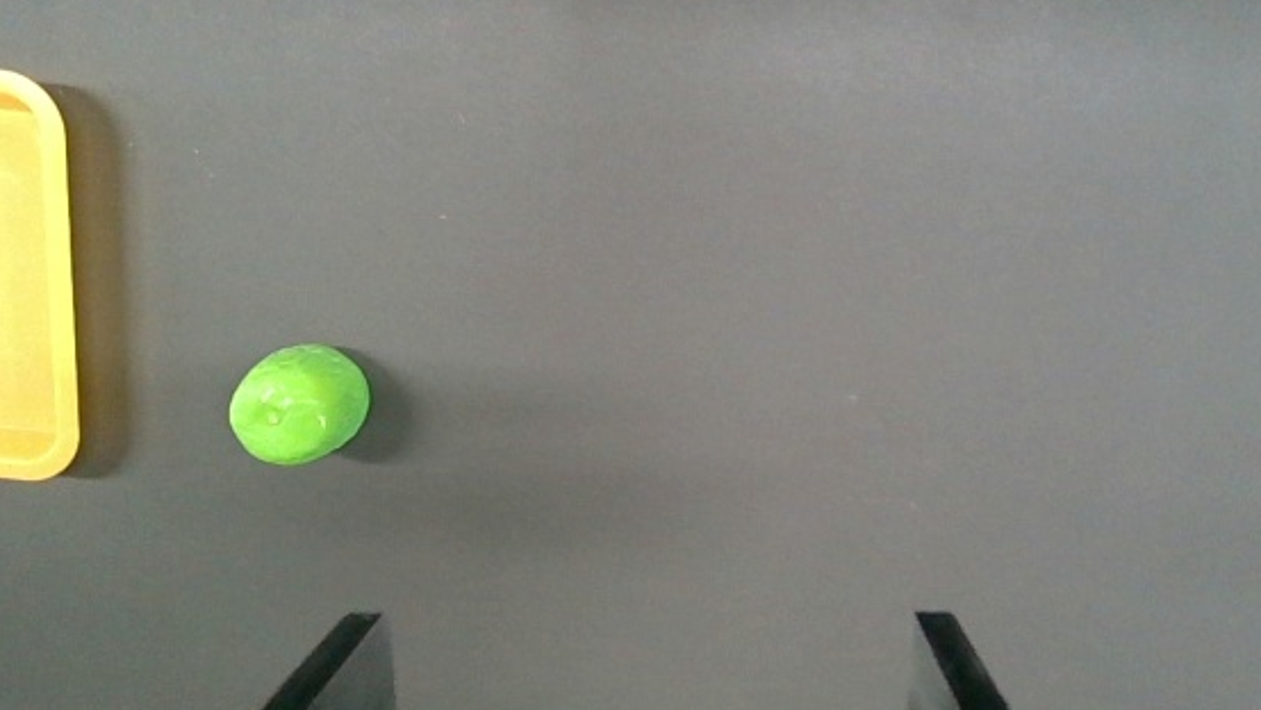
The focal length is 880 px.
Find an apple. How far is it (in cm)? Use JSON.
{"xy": [299, 403], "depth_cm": 52.6}
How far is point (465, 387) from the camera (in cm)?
58.9
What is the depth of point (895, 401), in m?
0.584
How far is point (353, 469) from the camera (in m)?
0.603
